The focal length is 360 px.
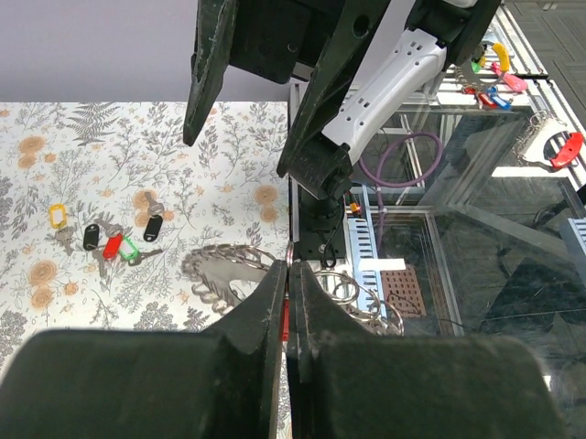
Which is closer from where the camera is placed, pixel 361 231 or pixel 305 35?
pixel 305 35

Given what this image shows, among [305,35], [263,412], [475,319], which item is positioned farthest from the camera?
[475,319]

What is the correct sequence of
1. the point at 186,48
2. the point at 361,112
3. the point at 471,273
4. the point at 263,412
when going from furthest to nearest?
the point at 186,48 → the point at 471,273 → the point at 361,112 → the point at 263,412

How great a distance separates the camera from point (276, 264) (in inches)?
5.35

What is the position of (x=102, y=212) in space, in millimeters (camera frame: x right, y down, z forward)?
(-316, -19, 579)

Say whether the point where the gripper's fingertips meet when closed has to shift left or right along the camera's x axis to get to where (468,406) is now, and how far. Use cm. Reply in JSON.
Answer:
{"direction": "right", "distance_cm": 1.8}

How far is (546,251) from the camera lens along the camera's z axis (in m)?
0.57

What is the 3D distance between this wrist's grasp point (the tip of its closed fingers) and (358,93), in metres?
0.39

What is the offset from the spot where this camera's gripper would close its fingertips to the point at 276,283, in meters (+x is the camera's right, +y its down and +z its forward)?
(-0.002, 0.000, -0.036)

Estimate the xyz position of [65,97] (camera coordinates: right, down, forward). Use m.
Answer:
(-0.496, -0.274, 0.759)

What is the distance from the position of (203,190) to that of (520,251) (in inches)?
20.80

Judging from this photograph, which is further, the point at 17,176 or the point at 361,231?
the point at 17,176

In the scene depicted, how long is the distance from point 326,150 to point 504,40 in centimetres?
73.2

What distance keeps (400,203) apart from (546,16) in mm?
2900

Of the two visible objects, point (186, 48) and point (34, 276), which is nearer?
point (34, 276)

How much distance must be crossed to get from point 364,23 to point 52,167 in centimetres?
65.2

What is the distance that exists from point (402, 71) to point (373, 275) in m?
0.29

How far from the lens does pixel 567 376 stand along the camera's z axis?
0.47 meters

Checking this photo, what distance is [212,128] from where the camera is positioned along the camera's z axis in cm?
68.5

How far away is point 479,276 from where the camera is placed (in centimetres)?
54.0

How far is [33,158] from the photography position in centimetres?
63.6

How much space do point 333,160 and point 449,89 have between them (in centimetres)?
47.7

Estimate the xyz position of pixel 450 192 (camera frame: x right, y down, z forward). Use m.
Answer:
(0.272, -0.056, 0.624)

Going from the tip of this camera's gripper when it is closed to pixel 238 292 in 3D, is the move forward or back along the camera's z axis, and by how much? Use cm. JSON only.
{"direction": "forward", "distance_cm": 36.4}

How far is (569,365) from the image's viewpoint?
1.555 ft

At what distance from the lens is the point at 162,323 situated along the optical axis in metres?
0.49

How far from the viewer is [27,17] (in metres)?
0.62
